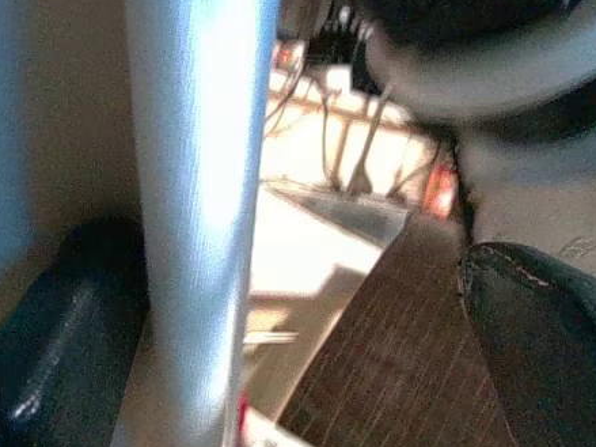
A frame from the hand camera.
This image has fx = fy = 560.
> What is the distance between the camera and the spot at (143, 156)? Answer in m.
0.071 m
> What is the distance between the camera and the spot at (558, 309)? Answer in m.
0.076 m
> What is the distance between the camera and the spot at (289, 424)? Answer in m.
0.551 m
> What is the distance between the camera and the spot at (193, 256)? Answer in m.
0.078 m
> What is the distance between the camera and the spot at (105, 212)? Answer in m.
0.085 m
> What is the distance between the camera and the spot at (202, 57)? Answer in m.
0.067 m
